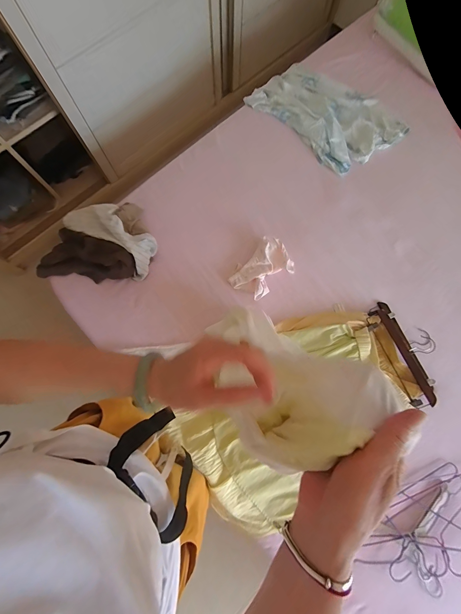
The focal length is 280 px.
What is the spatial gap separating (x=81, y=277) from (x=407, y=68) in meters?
1.538

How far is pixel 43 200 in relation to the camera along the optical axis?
1299mm

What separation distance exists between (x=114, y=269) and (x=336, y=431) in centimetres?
78.7

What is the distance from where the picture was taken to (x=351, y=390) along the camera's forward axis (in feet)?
0.790

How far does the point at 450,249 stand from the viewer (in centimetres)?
92.7

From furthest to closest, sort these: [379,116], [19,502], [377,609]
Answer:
[379,116] > [377,609] > [19,502]

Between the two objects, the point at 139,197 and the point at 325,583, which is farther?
the point at 139,197

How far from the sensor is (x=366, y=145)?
1031 millimetres

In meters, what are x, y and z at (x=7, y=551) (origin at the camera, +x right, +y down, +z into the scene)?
(-0.141, 0.155, 0.176)

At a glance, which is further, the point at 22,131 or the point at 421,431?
the point at 22,131

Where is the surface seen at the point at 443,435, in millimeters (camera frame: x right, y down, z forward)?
(648, 391, 843)

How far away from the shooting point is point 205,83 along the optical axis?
1.400 metres

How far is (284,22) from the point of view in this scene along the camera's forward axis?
4.601 feet

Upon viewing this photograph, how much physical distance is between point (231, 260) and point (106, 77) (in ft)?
2.855

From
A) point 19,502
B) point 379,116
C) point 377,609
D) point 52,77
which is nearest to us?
point 19,502

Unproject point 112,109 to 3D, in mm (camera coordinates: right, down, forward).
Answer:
(-497, -832, 1162)

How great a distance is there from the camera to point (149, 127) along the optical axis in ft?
4.426

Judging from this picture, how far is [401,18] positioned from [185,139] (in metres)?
1.048

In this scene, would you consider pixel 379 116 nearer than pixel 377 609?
No

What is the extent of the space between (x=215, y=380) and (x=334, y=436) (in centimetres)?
10.9

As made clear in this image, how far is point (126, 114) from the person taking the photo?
122.6 centimetres

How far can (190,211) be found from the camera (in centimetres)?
98.4

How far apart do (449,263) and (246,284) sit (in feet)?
2.233
